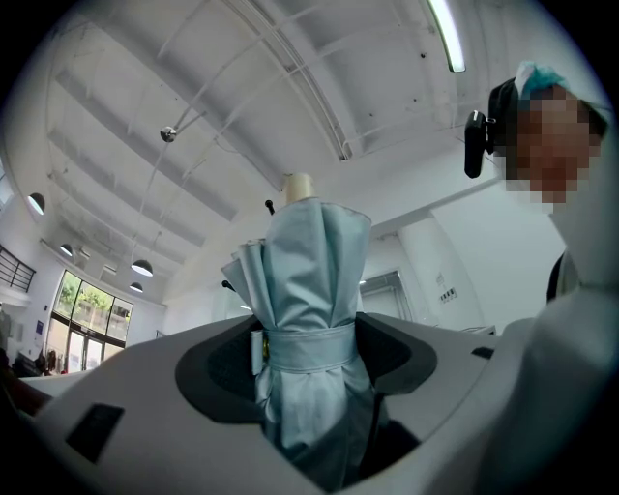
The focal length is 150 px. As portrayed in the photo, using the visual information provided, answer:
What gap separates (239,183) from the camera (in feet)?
7.80

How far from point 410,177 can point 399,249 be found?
189.0 centimetres

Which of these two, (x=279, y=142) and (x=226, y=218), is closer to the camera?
(x=279, y=142)

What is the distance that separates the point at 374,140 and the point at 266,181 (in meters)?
1.78

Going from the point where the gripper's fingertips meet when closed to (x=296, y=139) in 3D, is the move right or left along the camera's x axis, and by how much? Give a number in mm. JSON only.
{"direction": "left", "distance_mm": 170}

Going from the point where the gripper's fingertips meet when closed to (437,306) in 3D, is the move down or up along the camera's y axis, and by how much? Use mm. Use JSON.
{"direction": "down", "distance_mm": 762}

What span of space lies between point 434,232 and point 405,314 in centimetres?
528.0

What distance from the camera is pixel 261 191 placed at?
240.9 cm

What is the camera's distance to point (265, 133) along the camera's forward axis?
168.1 centimetres

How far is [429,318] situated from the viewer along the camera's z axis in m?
1.82

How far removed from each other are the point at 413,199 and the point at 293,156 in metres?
1.73

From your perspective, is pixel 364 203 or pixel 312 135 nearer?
pixel 364 203

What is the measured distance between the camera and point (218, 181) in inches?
89.58

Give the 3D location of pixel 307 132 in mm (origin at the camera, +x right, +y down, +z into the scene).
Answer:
(-12, -1549, 1705)

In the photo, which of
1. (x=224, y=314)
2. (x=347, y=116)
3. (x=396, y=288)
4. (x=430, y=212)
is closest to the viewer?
(x=430, y=212)

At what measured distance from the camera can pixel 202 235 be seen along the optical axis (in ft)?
10.94

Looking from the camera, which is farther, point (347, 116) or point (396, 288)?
point (396, 288)

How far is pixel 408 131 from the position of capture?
158.0 centimetres

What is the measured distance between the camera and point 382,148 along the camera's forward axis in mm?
1711

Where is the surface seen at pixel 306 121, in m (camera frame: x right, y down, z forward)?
(-0.024, -1.639, 1.573)

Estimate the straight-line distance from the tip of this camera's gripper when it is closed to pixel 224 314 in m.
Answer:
3.43

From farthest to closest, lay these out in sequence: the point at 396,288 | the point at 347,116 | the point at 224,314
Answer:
the point at 396,288
the point at 224,314
the point at 347,116

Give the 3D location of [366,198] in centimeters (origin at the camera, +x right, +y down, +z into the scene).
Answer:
(63.5, -51.7, 149.2)

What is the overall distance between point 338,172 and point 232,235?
2.31 metres

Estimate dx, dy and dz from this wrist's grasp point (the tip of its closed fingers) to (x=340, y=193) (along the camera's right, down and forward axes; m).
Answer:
(0.395, -0.692, 1.595)

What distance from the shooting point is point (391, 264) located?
9.127 feet

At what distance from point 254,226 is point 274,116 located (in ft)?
5.69
